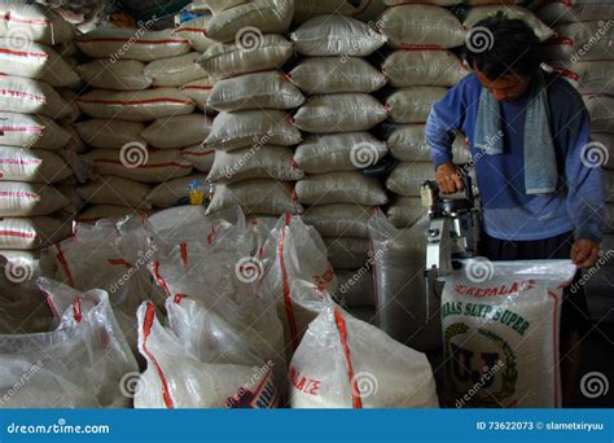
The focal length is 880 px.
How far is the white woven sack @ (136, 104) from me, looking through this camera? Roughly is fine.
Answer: 15 ft
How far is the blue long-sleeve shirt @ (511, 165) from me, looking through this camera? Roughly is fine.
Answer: 10 ft
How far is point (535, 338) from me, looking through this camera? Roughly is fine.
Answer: 9 ft
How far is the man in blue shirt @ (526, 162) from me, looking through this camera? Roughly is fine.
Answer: 10 ft
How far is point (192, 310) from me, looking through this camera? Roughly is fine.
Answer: 8 ft
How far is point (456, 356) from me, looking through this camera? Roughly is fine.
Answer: 9 ft
